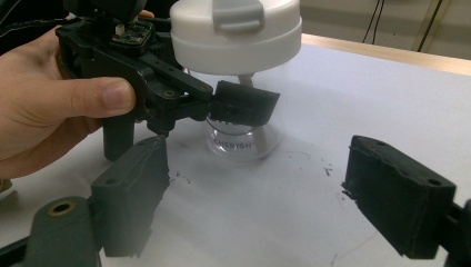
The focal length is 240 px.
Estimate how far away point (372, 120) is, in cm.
22.6
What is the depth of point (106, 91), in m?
0.118
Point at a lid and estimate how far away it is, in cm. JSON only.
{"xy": [236, 37], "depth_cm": 12.1}
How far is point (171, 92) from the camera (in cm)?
11.8
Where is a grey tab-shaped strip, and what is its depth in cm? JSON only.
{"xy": [238, 13], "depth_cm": 11.6}
